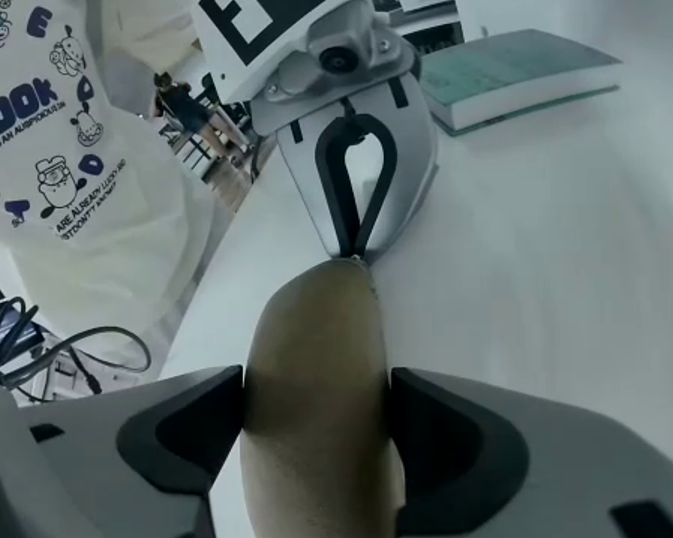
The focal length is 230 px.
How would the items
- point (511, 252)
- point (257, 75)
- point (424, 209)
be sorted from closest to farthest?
point (257, 75), point (511, 252), point (424, 209)

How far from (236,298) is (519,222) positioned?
0.249 meters

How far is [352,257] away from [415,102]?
0.093 metres

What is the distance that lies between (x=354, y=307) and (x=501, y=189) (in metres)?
0.146

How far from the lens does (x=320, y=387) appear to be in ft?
0.251

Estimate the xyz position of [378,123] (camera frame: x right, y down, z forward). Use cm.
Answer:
(2.3, -7.7, 10.7)

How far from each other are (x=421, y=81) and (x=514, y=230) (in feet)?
0.668

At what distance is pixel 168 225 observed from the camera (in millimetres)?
252

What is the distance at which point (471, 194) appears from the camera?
0.155 m

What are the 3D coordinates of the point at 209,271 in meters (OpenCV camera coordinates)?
(-0.167, 0.005, 0.271)

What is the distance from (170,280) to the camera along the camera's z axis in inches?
10.10

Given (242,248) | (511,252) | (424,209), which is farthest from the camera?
(242,248)

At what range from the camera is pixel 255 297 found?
20.5 centimetres

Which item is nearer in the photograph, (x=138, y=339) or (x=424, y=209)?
(x=424, y=209)

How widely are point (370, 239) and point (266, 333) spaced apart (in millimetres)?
77

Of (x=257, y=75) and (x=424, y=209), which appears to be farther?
(x=424, y=209)

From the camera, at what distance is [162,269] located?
24.7cm

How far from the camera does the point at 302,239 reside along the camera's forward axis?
0.711ft

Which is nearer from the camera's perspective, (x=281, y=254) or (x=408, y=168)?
(x=408, y=168)

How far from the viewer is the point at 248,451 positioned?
0.074 meters

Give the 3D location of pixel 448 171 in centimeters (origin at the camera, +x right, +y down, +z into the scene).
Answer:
(9.7, -8.2, 17.5)

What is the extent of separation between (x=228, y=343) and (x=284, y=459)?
150mm

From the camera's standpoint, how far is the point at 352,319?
0.318ft
